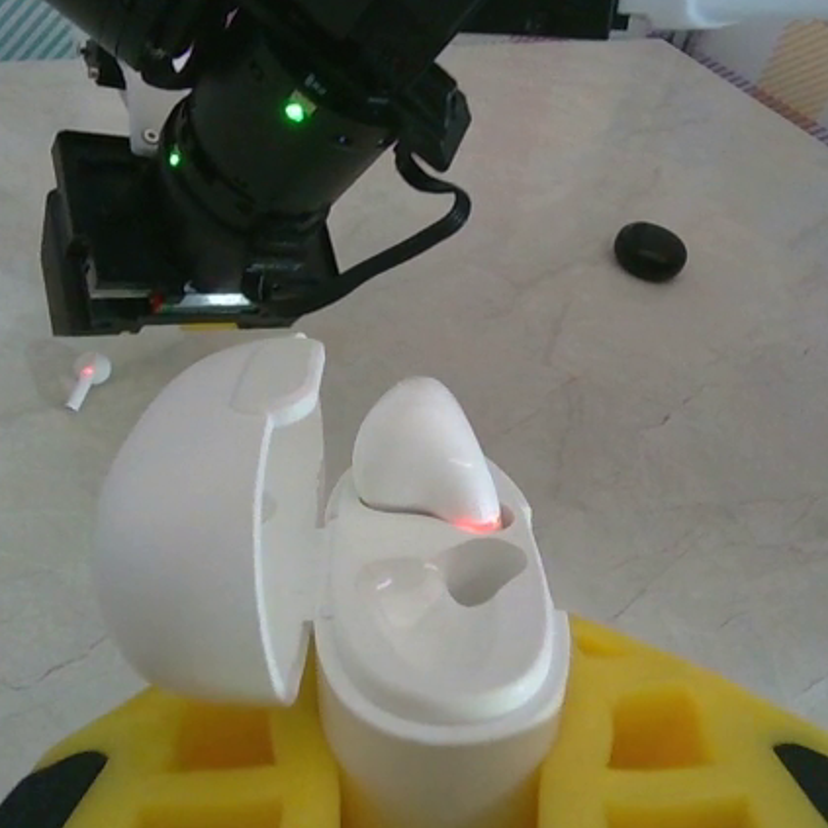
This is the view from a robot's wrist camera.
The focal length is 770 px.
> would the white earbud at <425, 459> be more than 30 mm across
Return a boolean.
False
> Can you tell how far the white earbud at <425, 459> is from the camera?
8 cm
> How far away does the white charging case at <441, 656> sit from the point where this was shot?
6 cm
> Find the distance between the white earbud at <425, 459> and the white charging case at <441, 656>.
2 cm
